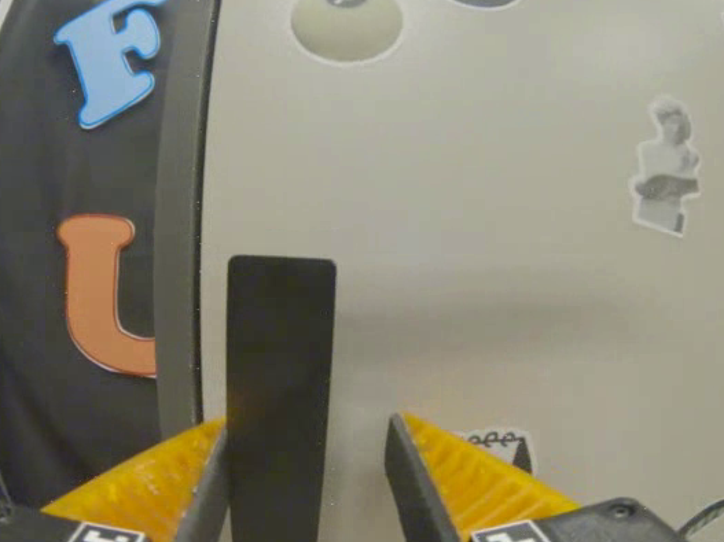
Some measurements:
Input: Point (109, 0) and the shoe cabinet door at (535, 298): which is further from the camera?
A) the shoe cabinet door at (535, 298)
B) point (109, 0)
Output: B)
Input: Tell me how far into the scene point (466, 63) sits, measured from the camera.
A) 0.689 metres
B) 0.336 metres
C) 1.410 metres
D) 0.164 metres
Output: D)
Input: Depth to point (658, 346), please.
A) 0.092 metres
B) 0.157 metres
Output: B)
Input: Can you tell if point (110, 438) is more than 1.1 metres away from the camera?
A) Yes
B) No
Output: B)
Input: Need depth of point (493, 109) from the camera.
A) 0.165 metres
B) 0.247 metres
Output: A)
Input: What's the depth of point (129, 72) in this frame?
A) 1.469 metres
B) 0.671 metres
Output: B)
